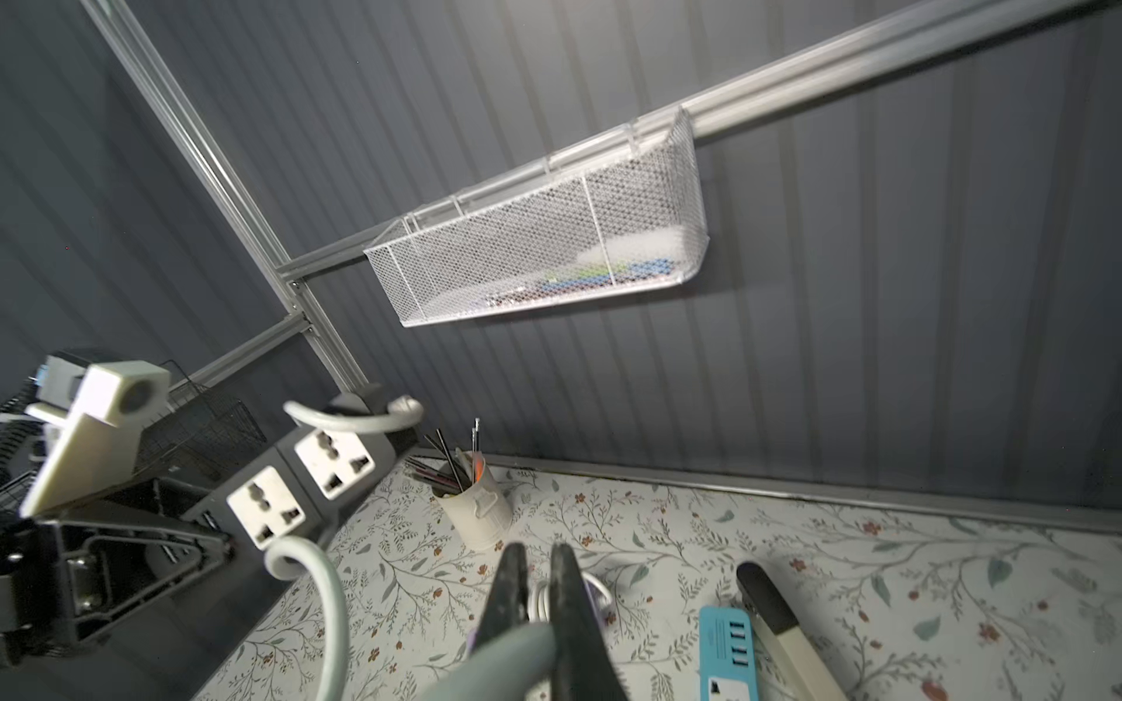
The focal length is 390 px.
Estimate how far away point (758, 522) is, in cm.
49.8
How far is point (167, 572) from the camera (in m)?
0.22
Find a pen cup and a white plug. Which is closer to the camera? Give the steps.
Pen cup: pixel (477, 509), depth ≈ 59.0 cm
White plug: pixel (266, 509), depth ≈ 21.8 cm
Compare the depths: 21.8 < 59.0
Closer: white plug
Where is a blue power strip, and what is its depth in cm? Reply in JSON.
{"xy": [722, 626], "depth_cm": 39.6}
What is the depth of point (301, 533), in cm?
21.6
